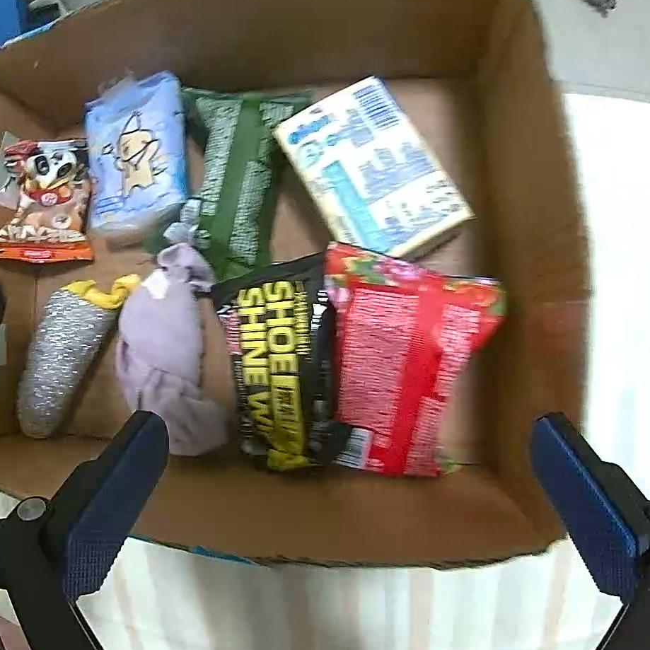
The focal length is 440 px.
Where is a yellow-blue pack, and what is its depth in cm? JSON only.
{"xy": [372, 167], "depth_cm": 19.4}
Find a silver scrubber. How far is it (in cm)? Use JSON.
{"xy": [61, 353], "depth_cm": 21.3}
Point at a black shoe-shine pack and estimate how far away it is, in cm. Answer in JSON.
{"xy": [280, 362], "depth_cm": 20.0}
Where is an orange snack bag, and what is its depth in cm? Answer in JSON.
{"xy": [44, 205], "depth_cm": 22.4}
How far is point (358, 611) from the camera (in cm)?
22.2
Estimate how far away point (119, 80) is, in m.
0.225
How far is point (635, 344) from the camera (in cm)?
22.8
